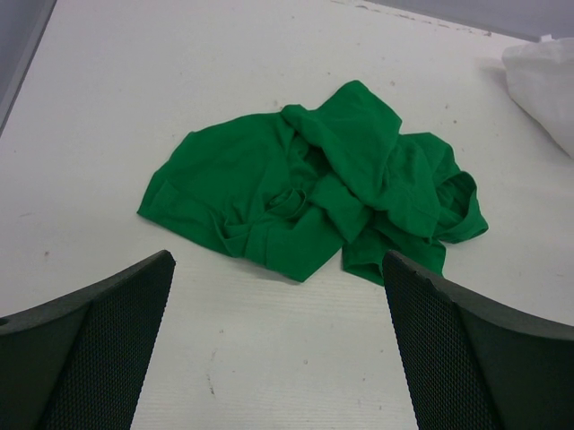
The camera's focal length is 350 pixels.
Compare the table located at <277, 309> with the spot at pixel <285, 70>: which one is closer to the camera?
1) the spot at pixel <285, 70>
2) the table located at <277, 309>
Answer: 2
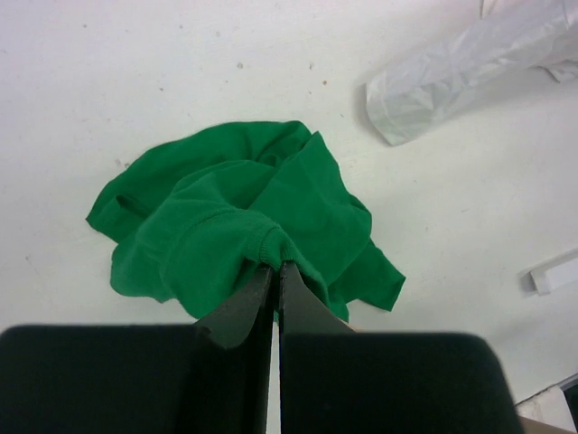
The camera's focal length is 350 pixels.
Compare the spot at pixel <29, 202> with the spot at pixel <506, 50>: which one is closer to the camera?
1) the spot at pixel <29, 202>
2) the spot at pixel <506, 50>
Answer: 2
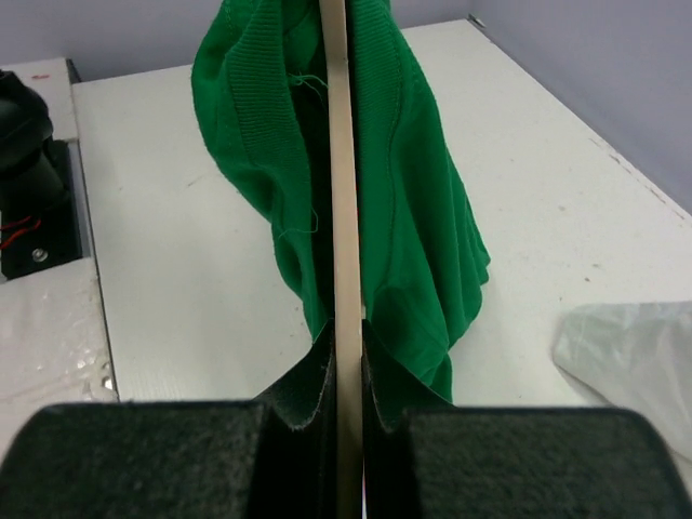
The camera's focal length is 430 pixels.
Compare the shirt located at <416, 207> with the spot at pixel <652, 249>: which one is closer to the camera?
1) the spot at pixel <652, 249>
2) the shirt located at <416, 207>
Answer: 2
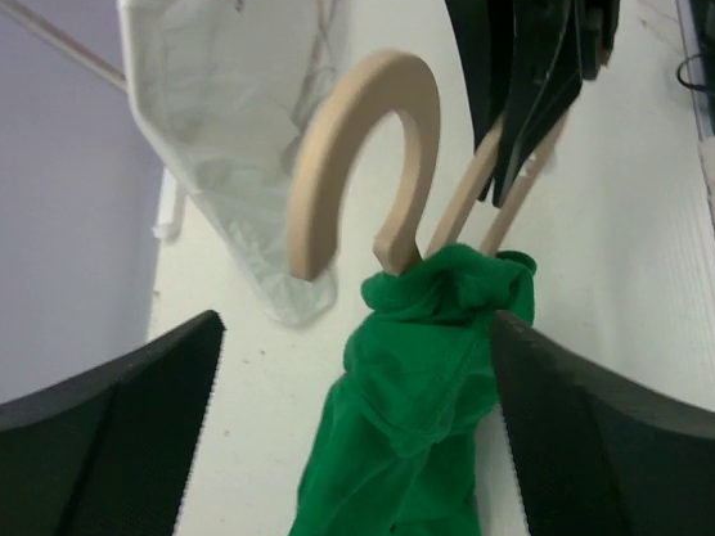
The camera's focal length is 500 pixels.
Compare the spot at pixel <664, 501> with the green cloth located at <421, 400>: which one is closer to the camera?
1) the green cloth located at <421, 400>
2) the spot at pixel <664, 501>
Answer: 2
